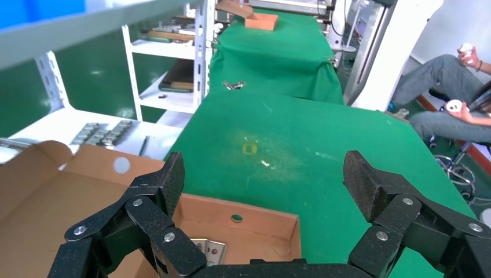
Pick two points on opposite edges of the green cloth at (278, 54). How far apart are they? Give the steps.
True size ≈ 60.1 cm
Edge pixels: (217, 49), (329, 59)
Apparent size = √((329 - 217)² + (59 - 49)²) = 112 px
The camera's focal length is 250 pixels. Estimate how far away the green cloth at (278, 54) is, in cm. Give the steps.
Depth = focal length × true size / apparent size = 250 × 60.1 / 112 = 134.2 cm
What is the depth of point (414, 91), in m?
1.940
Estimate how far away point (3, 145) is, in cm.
61.7
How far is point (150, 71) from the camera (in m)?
2.486
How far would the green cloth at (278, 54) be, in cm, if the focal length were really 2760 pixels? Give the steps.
Depth = focal length × true size / apparent size = 2760 × 60.1 / 112 = 1481.0 cm
